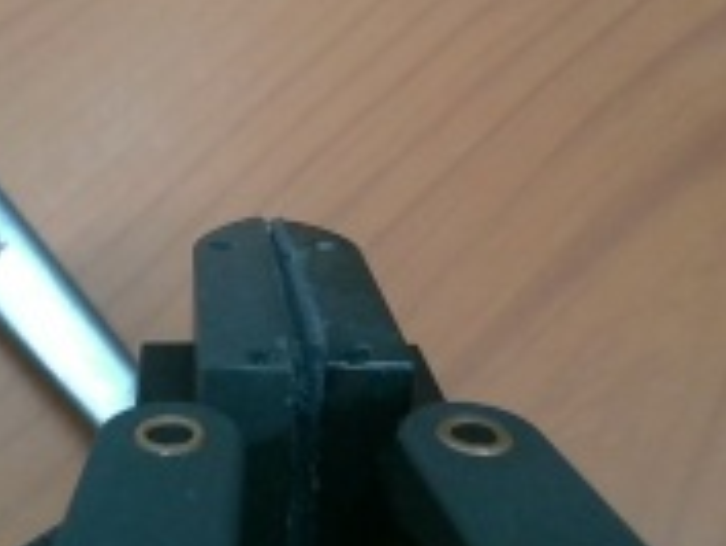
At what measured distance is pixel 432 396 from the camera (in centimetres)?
8.7

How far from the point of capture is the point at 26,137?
117mm

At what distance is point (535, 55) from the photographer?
16.3 cm

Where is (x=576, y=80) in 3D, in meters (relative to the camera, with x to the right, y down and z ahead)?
(0.035, -0.033, 0.165)

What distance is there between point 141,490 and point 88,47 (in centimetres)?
8.3

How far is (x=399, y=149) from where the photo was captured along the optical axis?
14.3 cm

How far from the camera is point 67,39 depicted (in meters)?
0.13

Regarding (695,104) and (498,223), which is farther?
(695,104)

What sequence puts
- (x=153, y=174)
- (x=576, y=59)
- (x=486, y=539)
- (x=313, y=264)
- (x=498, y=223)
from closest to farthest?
(x=486, y=539) < (x=313, y=264) < (x=153, y=174) < (x=498, y=223) < (x=576, y=59)

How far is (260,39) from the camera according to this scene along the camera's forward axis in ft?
0.46

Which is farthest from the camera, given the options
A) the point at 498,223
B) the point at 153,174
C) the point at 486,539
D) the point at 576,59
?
the point at 576,59

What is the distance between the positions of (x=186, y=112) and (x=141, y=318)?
0.03 meters

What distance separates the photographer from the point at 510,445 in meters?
0.08

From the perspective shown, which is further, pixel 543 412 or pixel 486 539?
pixel 543 412

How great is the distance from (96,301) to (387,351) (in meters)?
0.05

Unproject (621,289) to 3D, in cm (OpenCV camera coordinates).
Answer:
(3.9, 0.3, 15.0)

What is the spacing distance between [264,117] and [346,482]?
0.07 metres

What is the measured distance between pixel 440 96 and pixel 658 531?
0.07m

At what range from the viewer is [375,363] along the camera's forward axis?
0.08 metres

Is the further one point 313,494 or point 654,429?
point 654,429

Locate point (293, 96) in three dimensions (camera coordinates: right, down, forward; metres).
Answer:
(-0.011, -0.027, 0.138)

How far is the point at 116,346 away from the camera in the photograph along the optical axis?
11.0 centimetres
